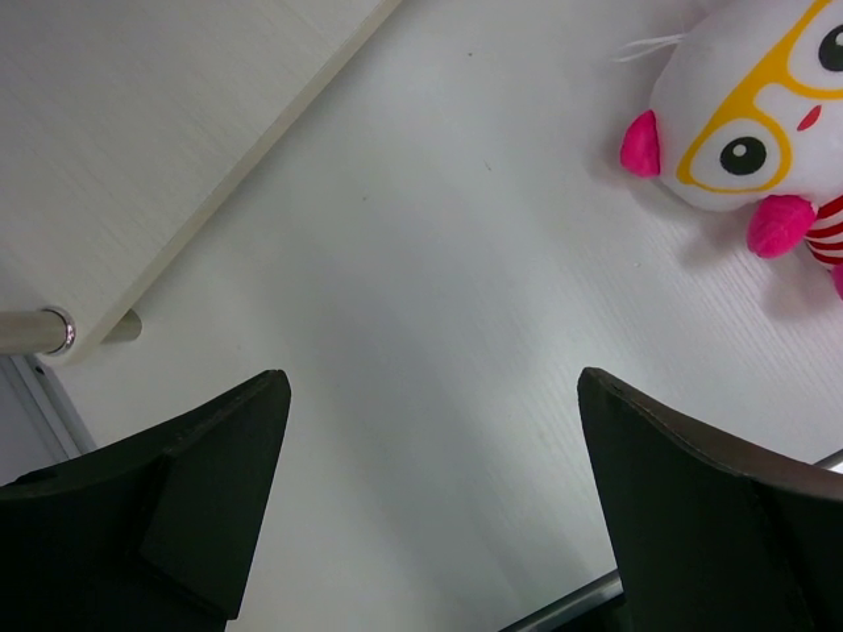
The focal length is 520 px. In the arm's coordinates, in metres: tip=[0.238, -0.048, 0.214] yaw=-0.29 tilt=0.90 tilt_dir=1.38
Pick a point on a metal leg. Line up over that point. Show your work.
Metal leg: pixel (48, 329)
Spot straight below the gripper: (471, 351)
Offset right in the image ≈ -0.241 m
Offset up in the image ≈ 0.016 m
Image right, in the arm's axes = (cos(yaw), sin(yaw)) = (cos(-0.29), sin(-0.29)) = (0.958, -0.286)
Image up, in the arm's axes = (-sin(yaw), cos(yaw)) = (0.286, 0.958)
Move = offset right × image right + offset up × image up = -0.241 × (0.958, -0.286) + 0.016 × (0.286, 0.958) = (-0.226, 0.084) m
New position = tip + move = (0.238, -0.048) + (-0.226, 0.084) = (0.012, 0.036) m
Distance to move = √((-0.226)² + 0.084²) = 0.241 m
Lined up to begin with (within 0.02 m)? 0.241 ≥ 0.02, so no
